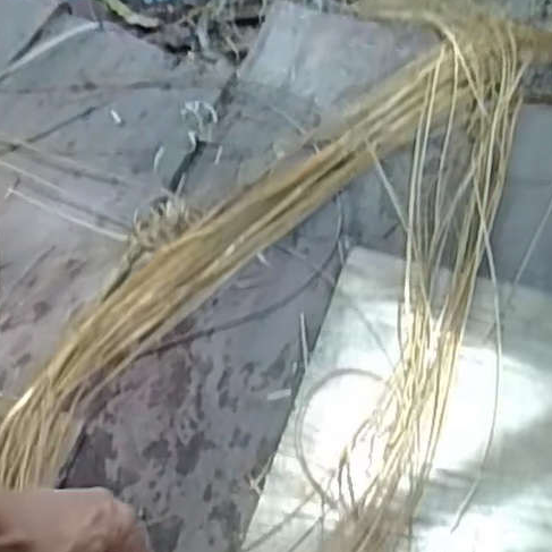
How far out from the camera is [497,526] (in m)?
0.692

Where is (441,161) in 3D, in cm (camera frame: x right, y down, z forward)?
(19.5, -13.4, 96.8)

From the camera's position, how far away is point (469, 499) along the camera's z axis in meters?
0.709

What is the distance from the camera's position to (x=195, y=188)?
3.119 ft

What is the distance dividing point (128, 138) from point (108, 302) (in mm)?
241

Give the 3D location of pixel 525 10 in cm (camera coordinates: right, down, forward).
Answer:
(43.3, -45.9, 143.5)

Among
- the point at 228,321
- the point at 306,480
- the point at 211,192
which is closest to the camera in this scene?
the point at 306,480

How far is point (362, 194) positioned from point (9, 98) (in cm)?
43.5

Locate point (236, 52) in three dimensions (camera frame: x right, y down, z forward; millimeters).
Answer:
(-63, -360, 1369)

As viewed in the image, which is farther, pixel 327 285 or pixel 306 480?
pixel 327 285

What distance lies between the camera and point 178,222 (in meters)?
0.913

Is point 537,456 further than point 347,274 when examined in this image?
No

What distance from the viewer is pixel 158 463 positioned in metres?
0.753

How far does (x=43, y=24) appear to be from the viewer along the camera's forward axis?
1.102m

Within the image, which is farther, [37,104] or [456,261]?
[37,104]

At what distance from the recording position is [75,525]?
0.491 m

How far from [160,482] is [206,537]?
0.224 ft

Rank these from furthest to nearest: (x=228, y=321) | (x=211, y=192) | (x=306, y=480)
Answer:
(x=211, y=192) > (x=228, y=321) > (x=306, y=480)

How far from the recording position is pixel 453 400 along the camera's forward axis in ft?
2.524

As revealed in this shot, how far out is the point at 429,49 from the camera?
1.063m

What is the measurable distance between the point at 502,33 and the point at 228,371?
0.687 metres

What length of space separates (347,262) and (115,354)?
26.1 centimetres

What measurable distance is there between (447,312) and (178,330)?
0.272m
